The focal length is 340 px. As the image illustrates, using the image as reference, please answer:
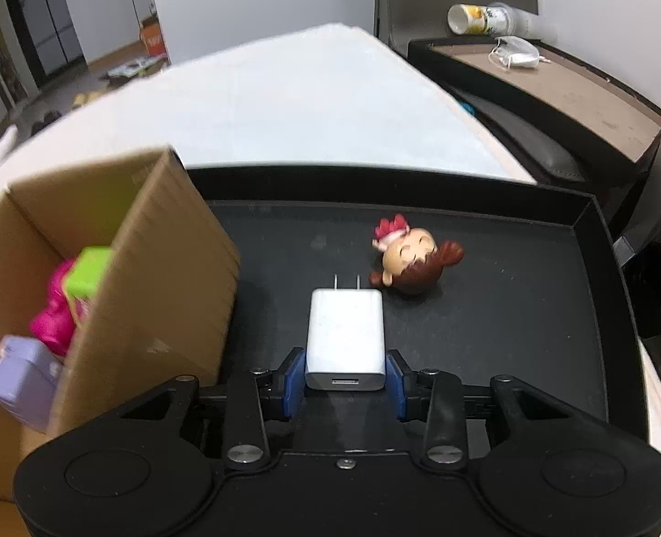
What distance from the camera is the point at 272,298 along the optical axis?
0.653 feet

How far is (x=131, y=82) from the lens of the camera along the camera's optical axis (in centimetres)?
106.4

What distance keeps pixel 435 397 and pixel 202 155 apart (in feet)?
0.948

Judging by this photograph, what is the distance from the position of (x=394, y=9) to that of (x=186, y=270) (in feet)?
2.040

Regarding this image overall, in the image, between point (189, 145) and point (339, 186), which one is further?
point (189, 145)

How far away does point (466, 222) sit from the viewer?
0.219m

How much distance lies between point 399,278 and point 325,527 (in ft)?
0.484

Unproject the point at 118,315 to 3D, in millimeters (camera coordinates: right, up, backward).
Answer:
(-66, -14, -90)

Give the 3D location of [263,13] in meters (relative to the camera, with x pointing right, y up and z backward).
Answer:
(-0.289, 1.046, -1.094)

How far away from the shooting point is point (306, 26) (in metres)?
1.200

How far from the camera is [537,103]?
0.974ft

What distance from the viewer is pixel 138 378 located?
9.7 centimetres

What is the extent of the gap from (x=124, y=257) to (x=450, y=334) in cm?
16.3

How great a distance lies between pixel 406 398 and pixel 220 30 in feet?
4.927

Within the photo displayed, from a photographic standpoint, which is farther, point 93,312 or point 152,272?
point 152,272

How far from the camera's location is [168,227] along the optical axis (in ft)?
0.374

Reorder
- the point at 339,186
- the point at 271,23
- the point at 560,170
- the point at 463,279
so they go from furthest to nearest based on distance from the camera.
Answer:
1. the point at 271,23
2. the point at 560,170
3. the point at 339,186
4. the point at 463,279

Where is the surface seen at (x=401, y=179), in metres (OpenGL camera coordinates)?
(0.045, 0.057, -0.210)

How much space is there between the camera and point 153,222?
0.348ft

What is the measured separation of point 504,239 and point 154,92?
0.468 meters

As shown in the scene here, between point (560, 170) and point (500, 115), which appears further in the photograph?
point (500, 115)

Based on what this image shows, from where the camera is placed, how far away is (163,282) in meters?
0.111

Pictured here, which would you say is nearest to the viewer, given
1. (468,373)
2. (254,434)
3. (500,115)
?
(254,434)
